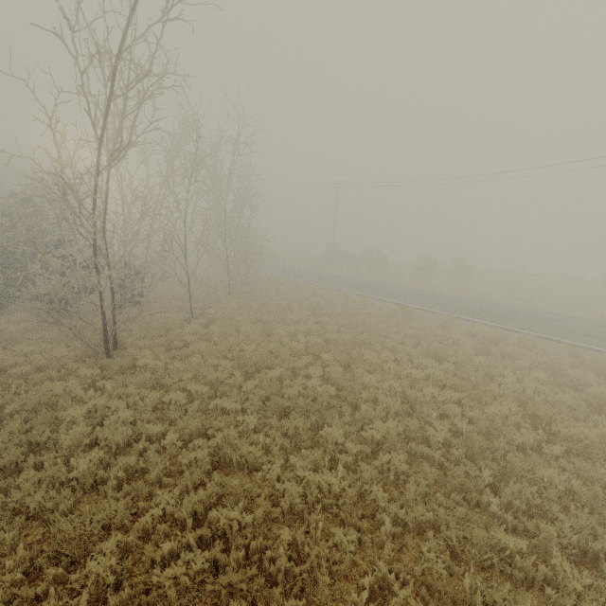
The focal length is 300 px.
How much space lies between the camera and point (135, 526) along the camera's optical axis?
488 cm

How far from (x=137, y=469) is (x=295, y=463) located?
321 centimetres

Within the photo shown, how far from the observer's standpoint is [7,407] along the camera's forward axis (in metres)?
7.49

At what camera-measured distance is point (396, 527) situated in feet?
16.5

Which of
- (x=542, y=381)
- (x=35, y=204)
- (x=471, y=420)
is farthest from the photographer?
(x=35, y=204)

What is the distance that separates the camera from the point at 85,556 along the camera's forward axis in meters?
4.51

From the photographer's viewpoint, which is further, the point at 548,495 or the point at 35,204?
the point at 35,204

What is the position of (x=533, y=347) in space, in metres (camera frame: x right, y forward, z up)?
(10.40, 13.67, -2.03)

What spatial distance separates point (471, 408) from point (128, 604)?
27.4 feet

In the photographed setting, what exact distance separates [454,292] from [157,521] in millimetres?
27928

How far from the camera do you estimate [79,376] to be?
970cm

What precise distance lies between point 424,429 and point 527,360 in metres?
7.42

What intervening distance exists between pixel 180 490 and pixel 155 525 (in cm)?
68

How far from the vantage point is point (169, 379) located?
945 cm

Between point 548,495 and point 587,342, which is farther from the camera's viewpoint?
point 587,342

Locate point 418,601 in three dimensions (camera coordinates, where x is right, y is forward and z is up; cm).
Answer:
(159, 416, -411)

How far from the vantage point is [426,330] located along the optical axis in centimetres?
1459

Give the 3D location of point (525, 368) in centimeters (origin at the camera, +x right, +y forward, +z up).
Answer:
(796, 1081, -235)

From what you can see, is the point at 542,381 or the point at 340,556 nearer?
the point at 340,556

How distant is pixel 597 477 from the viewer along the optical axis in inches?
237

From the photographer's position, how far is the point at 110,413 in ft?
24.9

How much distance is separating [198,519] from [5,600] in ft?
7.93

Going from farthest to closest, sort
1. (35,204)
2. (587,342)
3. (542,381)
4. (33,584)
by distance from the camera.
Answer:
(35,204), (587,342), (542,381), (33,584)
